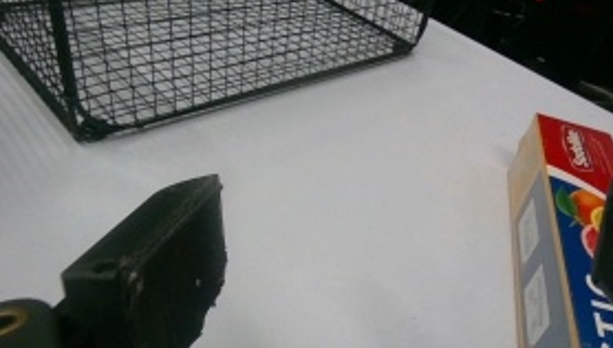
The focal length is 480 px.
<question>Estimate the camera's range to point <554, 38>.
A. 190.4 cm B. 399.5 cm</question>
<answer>A</answer>
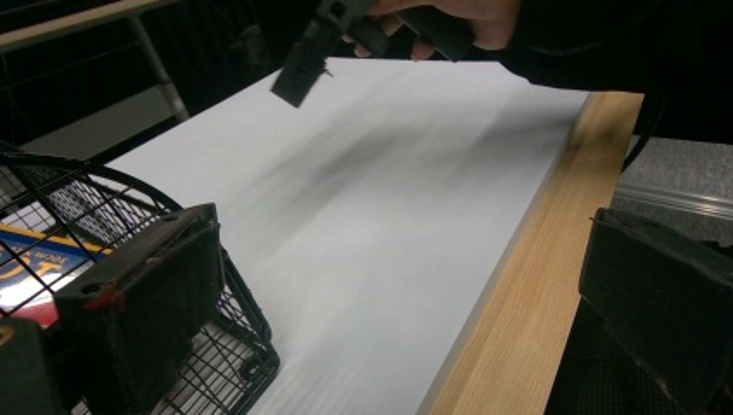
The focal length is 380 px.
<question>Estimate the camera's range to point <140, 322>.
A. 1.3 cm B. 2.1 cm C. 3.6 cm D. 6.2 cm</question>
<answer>D</answer>
